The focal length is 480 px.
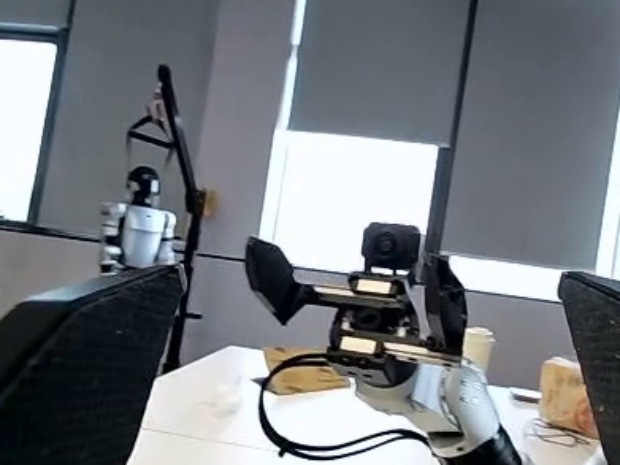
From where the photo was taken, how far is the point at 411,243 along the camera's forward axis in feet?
1.011

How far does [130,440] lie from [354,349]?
200 millimetres

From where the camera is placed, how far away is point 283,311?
0.948ft

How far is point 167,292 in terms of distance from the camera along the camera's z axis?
0.313 feet

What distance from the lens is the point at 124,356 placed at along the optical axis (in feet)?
0.269

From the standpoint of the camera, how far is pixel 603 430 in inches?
2.97

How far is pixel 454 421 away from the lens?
33.3 centimetres

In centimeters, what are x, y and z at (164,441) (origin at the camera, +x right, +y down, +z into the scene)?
(-23.0, 33.8, 81.9)

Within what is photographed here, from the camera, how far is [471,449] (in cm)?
34.1

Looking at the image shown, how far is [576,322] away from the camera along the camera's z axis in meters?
0.086

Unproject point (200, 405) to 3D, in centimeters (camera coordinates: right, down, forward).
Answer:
(-21.3, 34.5, 99.9)

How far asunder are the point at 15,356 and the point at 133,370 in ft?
0.081

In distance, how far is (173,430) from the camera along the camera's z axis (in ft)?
2.833

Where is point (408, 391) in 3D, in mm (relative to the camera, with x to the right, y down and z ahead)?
(66, 107, 316)
